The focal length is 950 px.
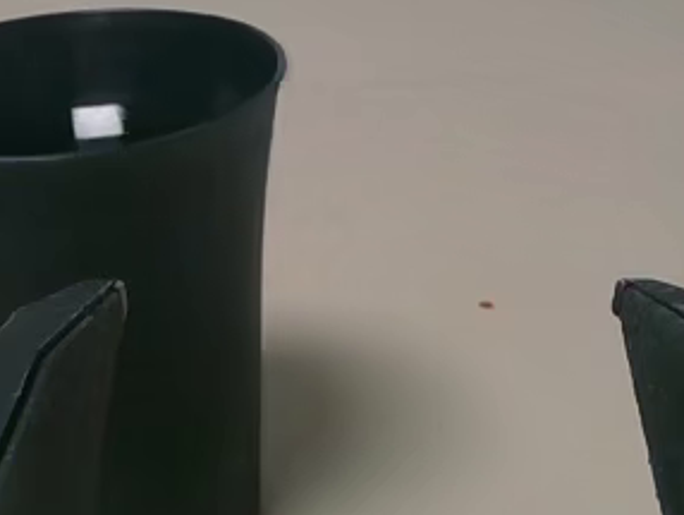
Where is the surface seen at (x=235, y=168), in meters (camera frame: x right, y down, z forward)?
(-0.019, -0.016, 0.170)

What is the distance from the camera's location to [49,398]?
0.319 ft

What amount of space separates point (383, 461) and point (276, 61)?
0.399 ft

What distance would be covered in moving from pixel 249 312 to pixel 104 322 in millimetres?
87

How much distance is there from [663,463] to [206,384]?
10.2 cm

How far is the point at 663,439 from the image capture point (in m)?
0.114

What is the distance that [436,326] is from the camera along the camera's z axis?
311mm

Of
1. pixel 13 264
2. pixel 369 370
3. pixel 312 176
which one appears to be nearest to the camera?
pixel 13 264

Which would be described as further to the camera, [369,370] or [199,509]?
[369,370]

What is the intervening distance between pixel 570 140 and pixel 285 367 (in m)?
0.206

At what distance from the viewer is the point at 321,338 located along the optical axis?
306 mm

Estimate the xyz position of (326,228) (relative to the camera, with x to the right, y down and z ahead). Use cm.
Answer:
(-0.6, -1.1, 36.8)

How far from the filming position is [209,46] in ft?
0.690

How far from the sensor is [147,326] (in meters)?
0.173

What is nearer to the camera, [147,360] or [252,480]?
[147,360]

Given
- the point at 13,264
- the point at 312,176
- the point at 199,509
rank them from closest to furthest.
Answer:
the point at 13,264 → the point at 199,509 → the point at 312,176

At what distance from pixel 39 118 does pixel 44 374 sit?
12.8 centimetres

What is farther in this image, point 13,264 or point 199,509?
point 199,509

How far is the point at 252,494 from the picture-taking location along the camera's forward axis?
0.227 meters

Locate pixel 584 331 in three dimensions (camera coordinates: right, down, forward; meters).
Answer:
(0.076, 0.023, 0.307)

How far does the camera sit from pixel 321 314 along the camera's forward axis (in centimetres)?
31.7

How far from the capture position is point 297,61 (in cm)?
54.0

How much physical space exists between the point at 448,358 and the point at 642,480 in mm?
69
